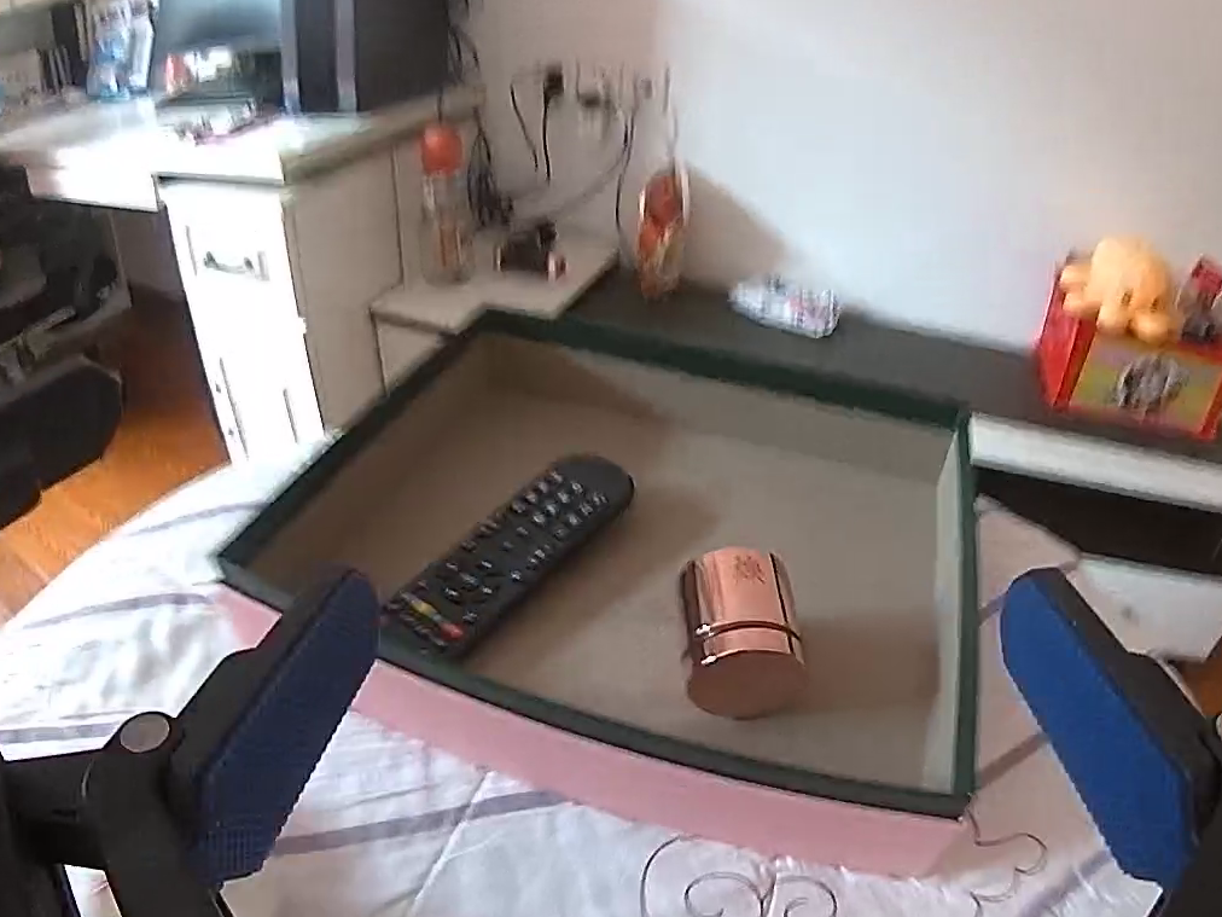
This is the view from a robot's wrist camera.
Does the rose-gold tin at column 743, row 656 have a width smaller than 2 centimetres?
No.
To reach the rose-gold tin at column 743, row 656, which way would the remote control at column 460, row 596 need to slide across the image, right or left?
Right.
